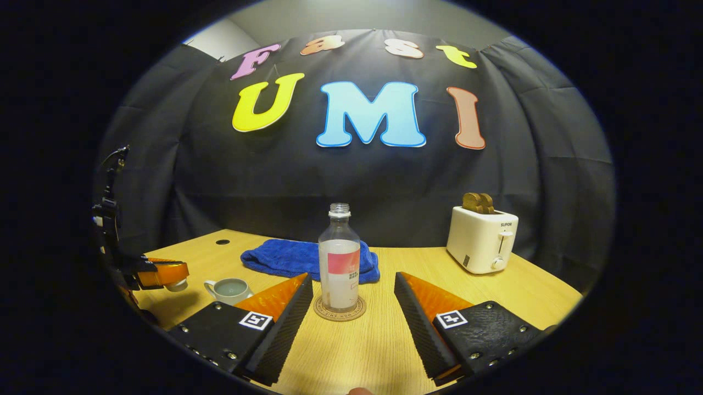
| less depth (the spot at pixel (x=365, y=72) vs the spot at pixel (x=340, y=265)) | The spot at pixel (x=340, y=265) |
| the spot at pixel (x=472, y=142) camera range | 505 millimeters |
| the spot at pixel (x=234, y=92) depth (from camera) | 521 millimeters |
| straight-line distance the spot at pixel (x=340, y=265) to the spot at pixel (x=276, y=142) | 553 millimeters |
